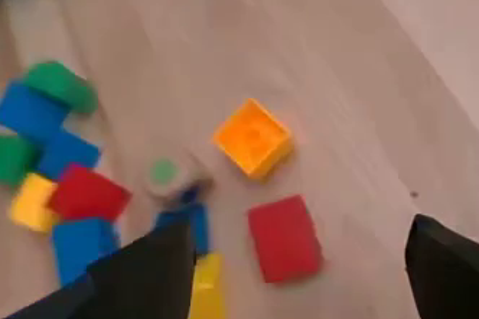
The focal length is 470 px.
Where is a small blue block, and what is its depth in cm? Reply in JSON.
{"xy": [31, 114], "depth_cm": 31.1}
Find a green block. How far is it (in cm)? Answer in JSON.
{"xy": [49, 77], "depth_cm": 29.9}
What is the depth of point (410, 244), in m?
0.104
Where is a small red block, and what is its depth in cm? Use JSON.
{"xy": [286, 244], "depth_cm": 24.2}
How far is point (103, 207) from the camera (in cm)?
28.7
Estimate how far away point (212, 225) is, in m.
0.275
